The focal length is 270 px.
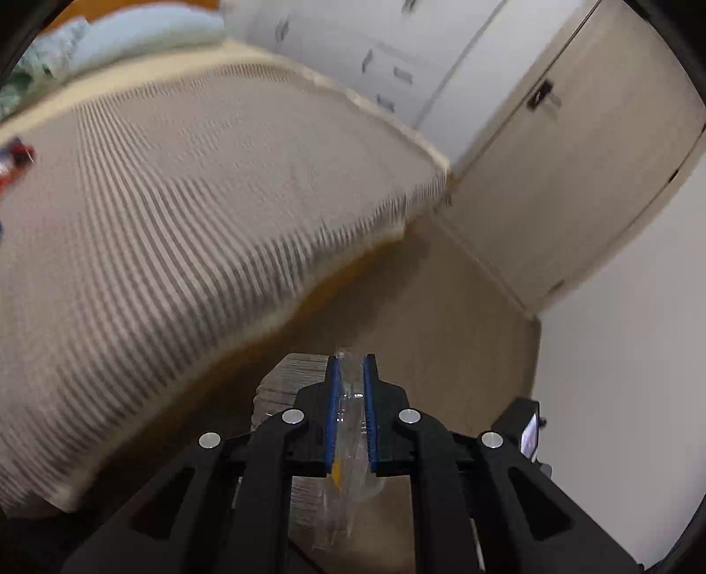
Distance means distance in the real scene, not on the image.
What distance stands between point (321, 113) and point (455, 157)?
0.87 m

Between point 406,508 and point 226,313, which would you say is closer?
point 226,313

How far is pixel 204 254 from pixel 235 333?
0.10 metres

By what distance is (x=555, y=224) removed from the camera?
102.5cm

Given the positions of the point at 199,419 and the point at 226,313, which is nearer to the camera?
the point at 226,313

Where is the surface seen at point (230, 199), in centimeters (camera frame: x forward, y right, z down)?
(30.4, -15.2, -12.4)

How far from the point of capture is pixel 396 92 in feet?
3.66

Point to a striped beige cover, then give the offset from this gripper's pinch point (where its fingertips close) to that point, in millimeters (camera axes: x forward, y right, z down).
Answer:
[198,212], offset (141, -177, -134)

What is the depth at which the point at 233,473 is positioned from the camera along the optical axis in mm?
62

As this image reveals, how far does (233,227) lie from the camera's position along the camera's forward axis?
28.3 cm

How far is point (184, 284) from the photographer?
0.22 meters

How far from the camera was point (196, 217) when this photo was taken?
266 millimetres

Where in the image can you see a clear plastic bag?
(351, 441)

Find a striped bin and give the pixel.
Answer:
(304, 375)

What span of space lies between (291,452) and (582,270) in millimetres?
1567

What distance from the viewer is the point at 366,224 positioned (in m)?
0.43

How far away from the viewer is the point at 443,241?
1366 millimetres

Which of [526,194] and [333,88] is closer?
[333,88]

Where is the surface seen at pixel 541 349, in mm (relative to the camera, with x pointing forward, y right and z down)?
(1133, 982, 265)

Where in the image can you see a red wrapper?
(16,164)

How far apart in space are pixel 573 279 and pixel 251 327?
152.0cm
